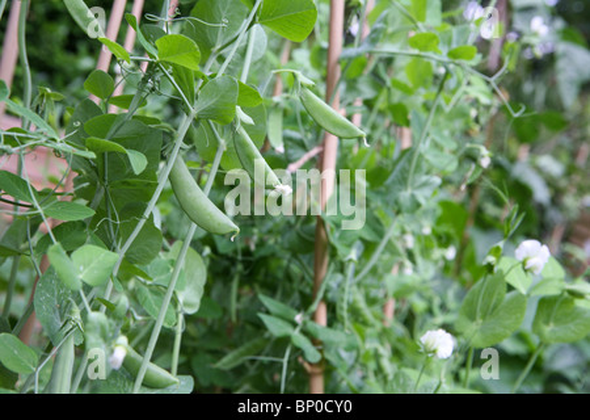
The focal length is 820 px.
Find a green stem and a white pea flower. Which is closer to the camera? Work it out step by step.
Green stem: pixel (425, 130), depth ≈ 82.8 cm
White pea flower: pixel (532, 255), depth ≈ 75.2 cm
Compare the depths: 75.2 < 82.8
Answer: white pea flower
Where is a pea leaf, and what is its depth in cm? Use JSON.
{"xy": [491, 313], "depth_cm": 77.9}
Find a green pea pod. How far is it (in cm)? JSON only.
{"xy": [198, 202], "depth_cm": 58.8}
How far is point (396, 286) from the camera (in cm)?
103.8
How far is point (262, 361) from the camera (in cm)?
85.8
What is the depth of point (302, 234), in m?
0.855
